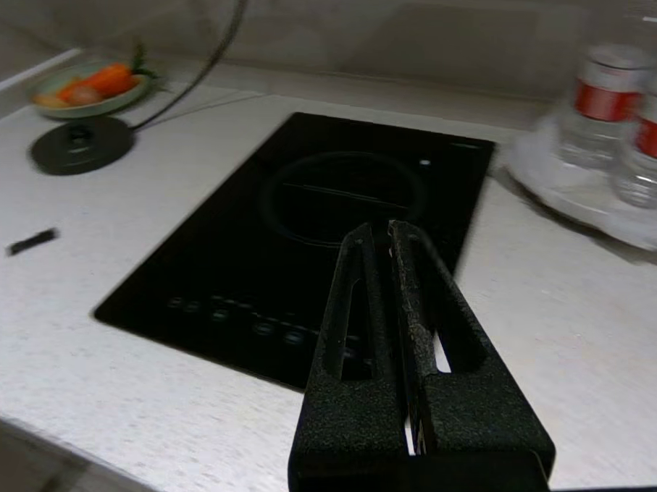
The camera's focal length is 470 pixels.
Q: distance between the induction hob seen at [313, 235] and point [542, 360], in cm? 26.1cm
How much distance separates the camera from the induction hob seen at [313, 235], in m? 0.514m
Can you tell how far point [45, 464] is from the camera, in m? 0.367m
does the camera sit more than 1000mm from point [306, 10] no
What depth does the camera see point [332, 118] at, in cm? 71.3cm
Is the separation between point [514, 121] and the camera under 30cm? no
